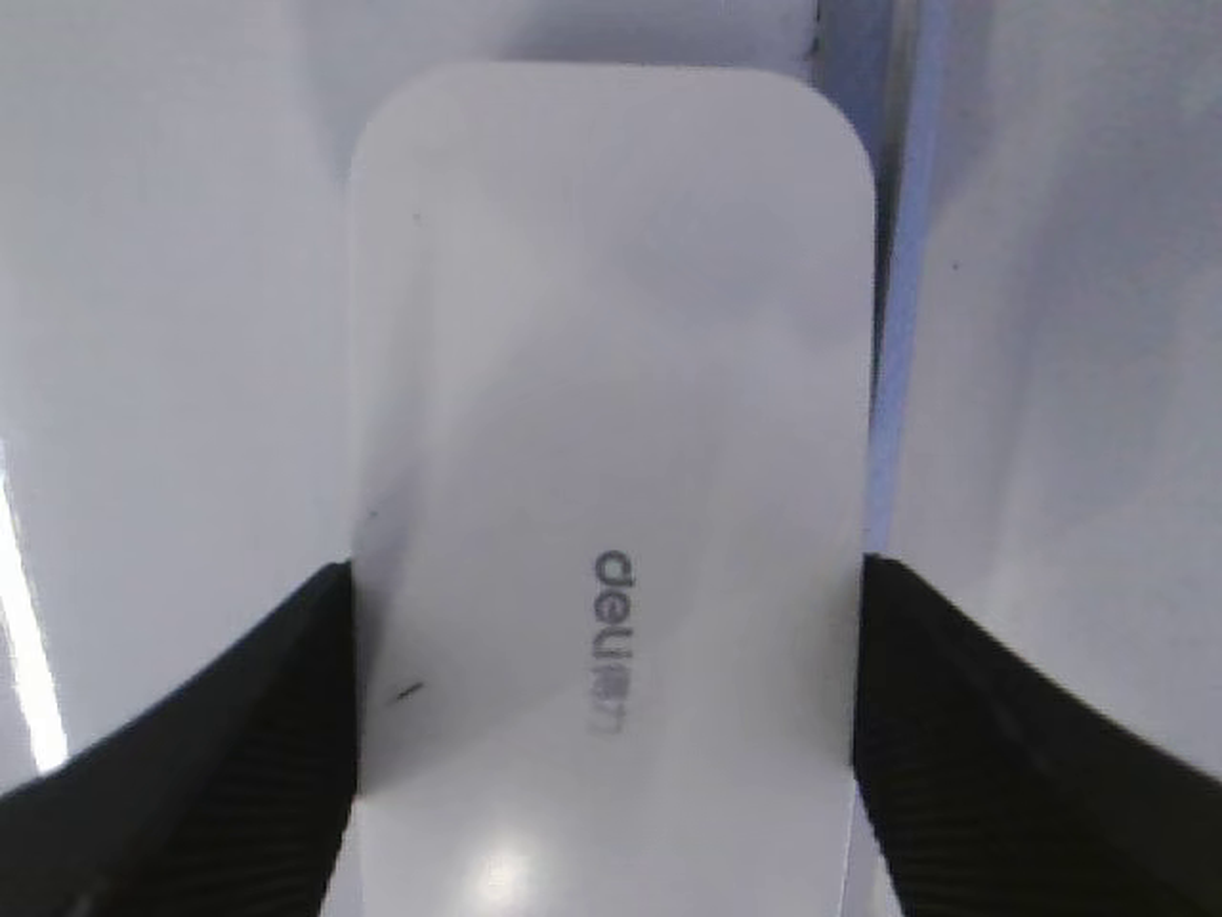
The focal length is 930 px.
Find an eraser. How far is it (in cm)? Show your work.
Pixel: (611, 478)
Endpoints: (359, 490), (863, 490)
Apparent size = 863 − 359 = 504 px
True size ≈ 5.8 cm
Distance from the camera = focal length × true size / apparent size = 930 × 5.8 / 504 = 10.7 cm
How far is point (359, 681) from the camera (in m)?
0.112
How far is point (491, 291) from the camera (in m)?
0.103
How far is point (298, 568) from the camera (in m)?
0.168
